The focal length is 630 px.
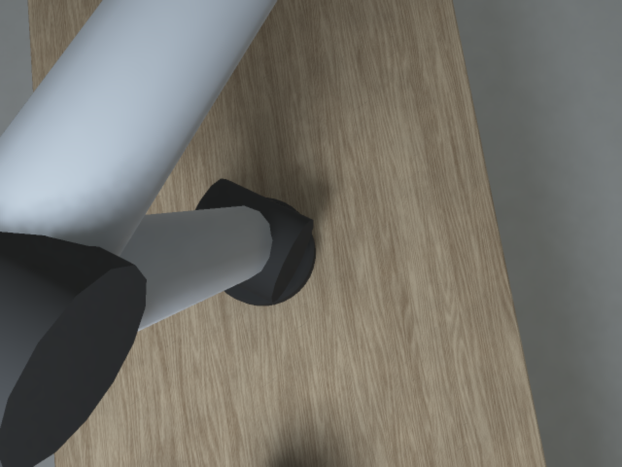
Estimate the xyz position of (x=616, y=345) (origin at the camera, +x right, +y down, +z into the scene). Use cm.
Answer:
(64.1, 23.5, 131.9)

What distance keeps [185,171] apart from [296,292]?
20.1 cm

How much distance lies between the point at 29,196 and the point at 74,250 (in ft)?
0.093

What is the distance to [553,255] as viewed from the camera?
1364 millimetres

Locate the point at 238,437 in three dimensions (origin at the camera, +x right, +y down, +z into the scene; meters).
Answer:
(-0.080, 0.225, 0.696)

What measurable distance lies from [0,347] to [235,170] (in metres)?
0.549

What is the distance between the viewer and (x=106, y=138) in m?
0.264

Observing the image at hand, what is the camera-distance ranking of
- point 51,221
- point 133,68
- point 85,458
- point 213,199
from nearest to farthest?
point 51,221, point 133,68, point 213,199, point 85,458

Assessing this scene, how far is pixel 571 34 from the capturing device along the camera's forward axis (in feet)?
4.759

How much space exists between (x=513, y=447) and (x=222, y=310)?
13.83 inches

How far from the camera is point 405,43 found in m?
0.764

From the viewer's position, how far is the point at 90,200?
0.852 feet

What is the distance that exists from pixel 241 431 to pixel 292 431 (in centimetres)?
5.6

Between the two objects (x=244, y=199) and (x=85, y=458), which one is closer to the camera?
(x=244, y=199)

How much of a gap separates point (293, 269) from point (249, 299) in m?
0.067

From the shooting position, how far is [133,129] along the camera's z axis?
10.67 inches

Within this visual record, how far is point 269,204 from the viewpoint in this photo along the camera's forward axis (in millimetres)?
615

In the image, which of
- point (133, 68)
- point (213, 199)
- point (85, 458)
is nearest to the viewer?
point (133, 68)

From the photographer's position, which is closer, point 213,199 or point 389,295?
point 213,199

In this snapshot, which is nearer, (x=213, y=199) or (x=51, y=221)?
(x=51, y=221)

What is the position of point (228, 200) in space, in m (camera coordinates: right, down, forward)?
(-0.079, -0.031, 0.605)

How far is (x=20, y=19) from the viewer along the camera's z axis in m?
1.576

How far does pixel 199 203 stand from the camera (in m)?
0.600
